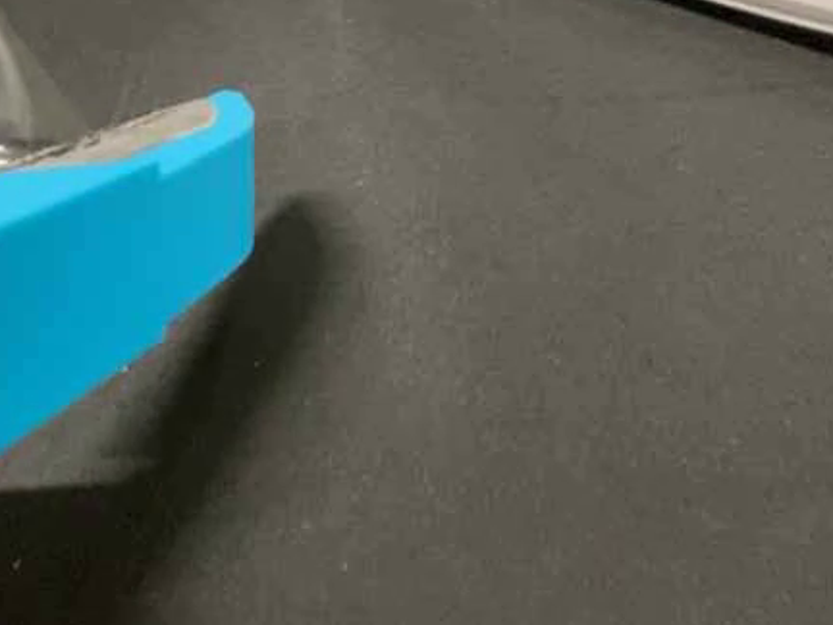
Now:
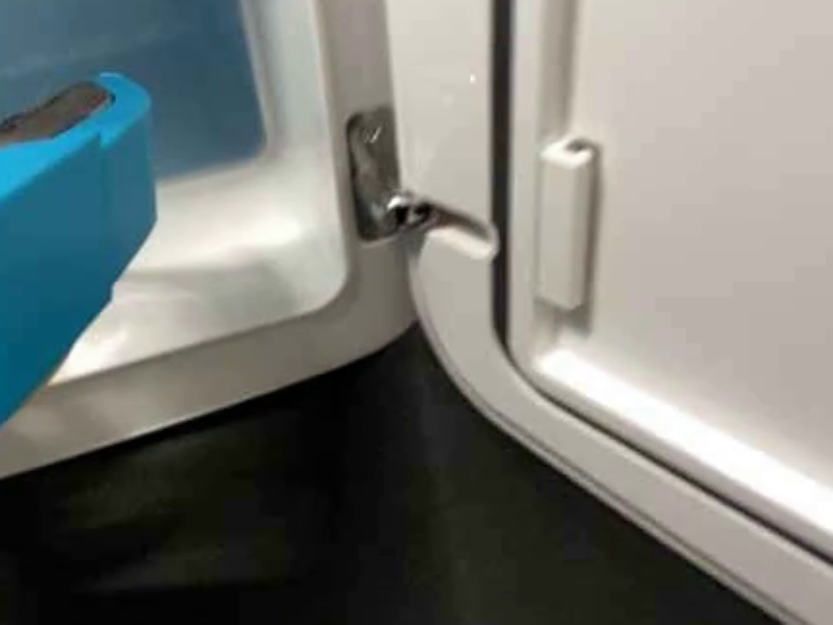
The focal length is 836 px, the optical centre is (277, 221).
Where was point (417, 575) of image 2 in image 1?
out of view
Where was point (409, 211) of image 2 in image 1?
out of view
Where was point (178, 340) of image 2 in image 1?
out of view
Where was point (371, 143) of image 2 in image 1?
out of view
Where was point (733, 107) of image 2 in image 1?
out of view
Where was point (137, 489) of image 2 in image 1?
out of view
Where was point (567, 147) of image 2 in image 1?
out of view
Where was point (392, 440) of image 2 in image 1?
out of view
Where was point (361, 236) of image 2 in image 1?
out of view
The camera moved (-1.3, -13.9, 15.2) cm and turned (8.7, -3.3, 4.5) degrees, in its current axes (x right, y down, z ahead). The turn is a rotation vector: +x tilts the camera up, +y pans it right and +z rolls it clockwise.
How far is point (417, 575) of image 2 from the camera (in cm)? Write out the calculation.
In image 1: out of view, so can't triangulate
Depth by eye ≈ 17.9 cm
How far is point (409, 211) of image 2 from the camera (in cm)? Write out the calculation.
In image 1: out of view, so can't triangulate
Depth by eye ≈ 18.5 cm
